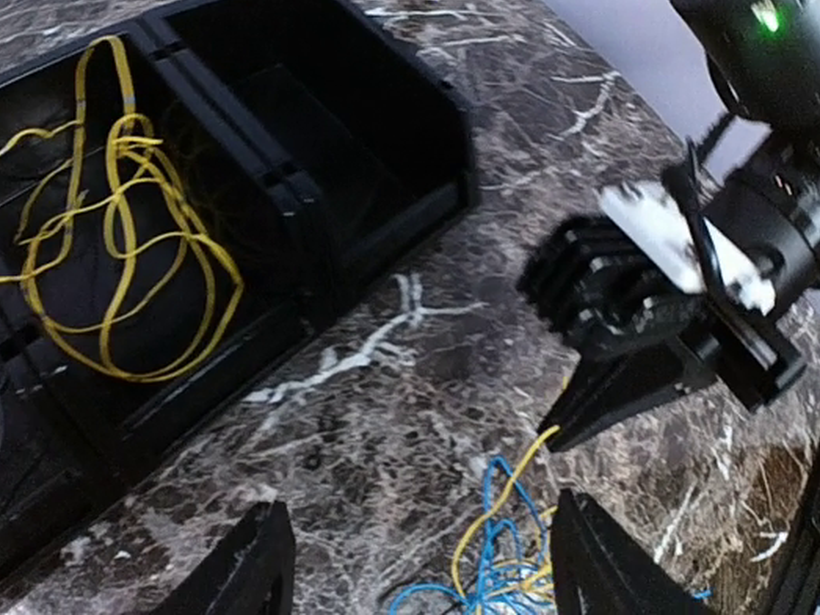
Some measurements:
(1) Is the gripper's aim off the black three-compartment tray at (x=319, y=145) by no more than 2 inches?
A. No
B. Yes
Solution: A
(2) what's the forward distance to the marble from the fingertips along the approach axis
A. 10.4 inches
B. 7.3 inches
C. 5.2 inches
Solution: C
(3) State the lateral offset of the marble with respect to the gripper tips.
A. 0.9 inches right
B. 0.9 inches left
Solution: B
(4) How far ahead, along the approach direction, is the black three-compartment tray from the gripper fingers?
A. 10.4 inches
B. 22.4 inches
Solution: A
